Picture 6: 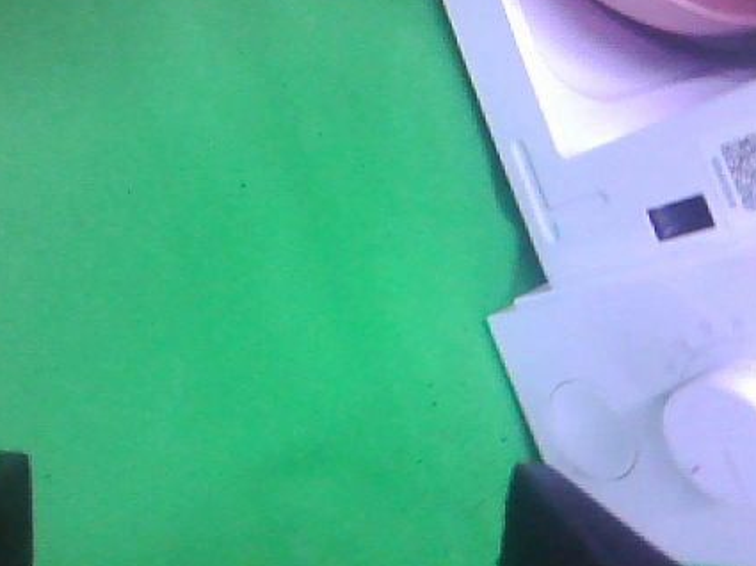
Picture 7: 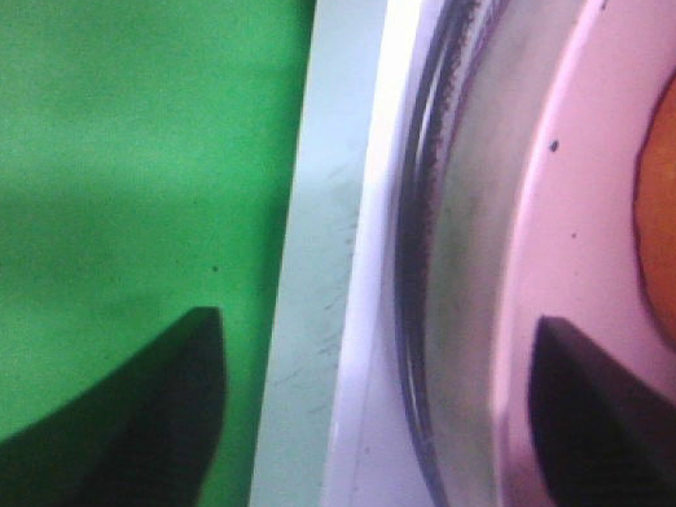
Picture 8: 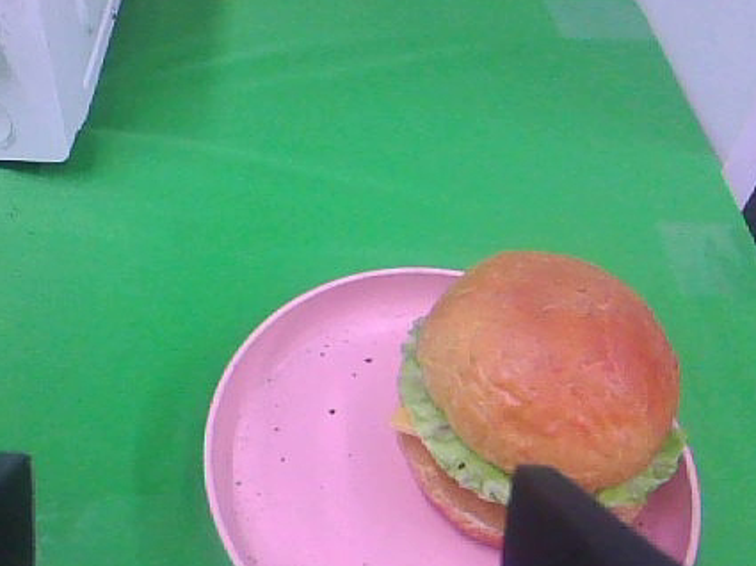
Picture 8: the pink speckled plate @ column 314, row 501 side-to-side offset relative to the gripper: right: 2.0 centimetres
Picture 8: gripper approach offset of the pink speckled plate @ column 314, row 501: 23.7 centimetres
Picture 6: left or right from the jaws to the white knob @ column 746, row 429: right
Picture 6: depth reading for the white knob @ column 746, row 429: 23.0 centimetres
